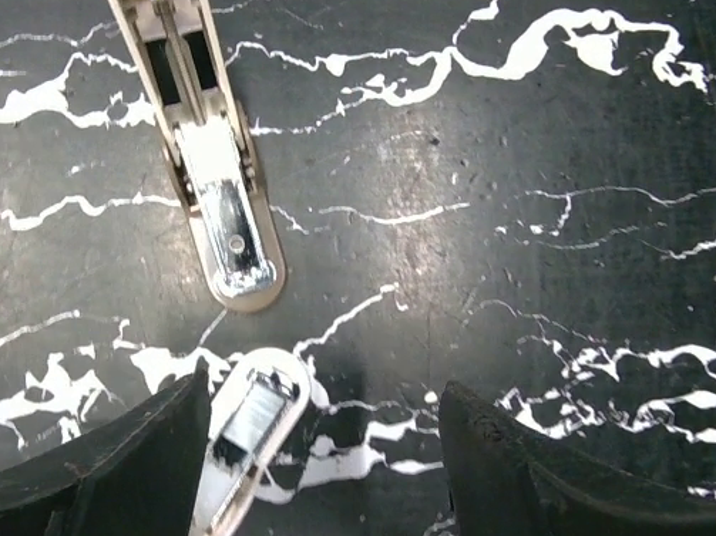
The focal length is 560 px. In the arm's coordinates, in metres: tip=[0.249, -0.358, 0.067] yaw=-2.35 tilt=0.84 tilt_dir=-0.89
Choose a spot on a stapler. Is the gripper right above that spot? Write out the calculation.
Stapler: pixel (162, 14)
Spot straight below the gripper: (307, 374)
Gap right in the image ~ -0.040 m
Gap up in the image ~ 0.094 m
Image right, in the arm's axes = (cos(yaw), sin(yaw)) = (cos(-2.35), sin(-2.35)) = (-0.703, -0.711)
Image up, in the arm's axes = (-sin(yaw), cos(yaw)) = (0.711, -0.703)
Move = gap right * image right + gap up * image up = -0.040 * (-0.703, -0.711) + 0.094 * (0.711, -0.703) = (0.095, -0.038) m
Goal = tip + move = (0.249, -0.358) + (0.095, -0.038) = (0.344, -0.396) m
Length of the move = sqrt(0.095**2 + (-0.038)**2) = 0.102 m
Lined up (within 0.02 m)? 0.102 >= 0.02, so no
